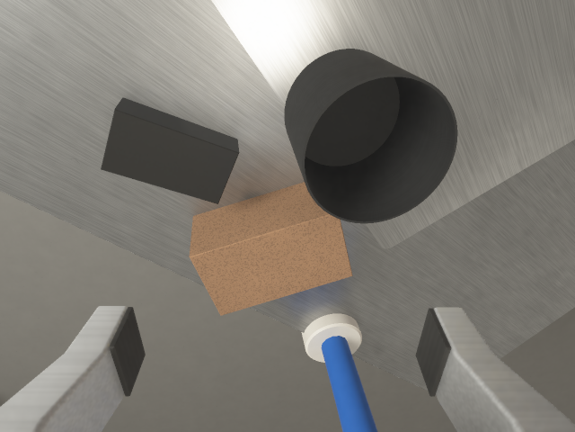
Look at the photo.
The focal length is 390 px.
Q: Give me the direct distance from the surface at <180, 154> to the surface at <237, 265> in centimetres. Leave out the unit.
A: 12.7
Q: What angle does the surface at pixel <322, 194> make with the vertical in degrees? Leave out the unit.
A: 1
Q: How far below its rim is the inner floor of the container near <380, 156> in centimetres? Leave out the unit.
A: 11.3
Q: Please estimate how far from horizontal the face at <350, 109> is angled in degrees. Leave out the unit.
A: 0
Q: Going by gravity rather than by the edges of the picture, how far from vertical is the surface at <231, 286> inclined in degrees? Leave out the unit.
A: 90
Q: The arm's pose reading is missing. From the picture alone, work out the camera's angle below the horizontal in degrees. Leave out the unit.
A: 56
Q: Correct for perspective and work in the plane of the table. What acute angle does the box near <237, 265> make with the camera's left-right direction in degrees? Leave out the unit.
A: 15
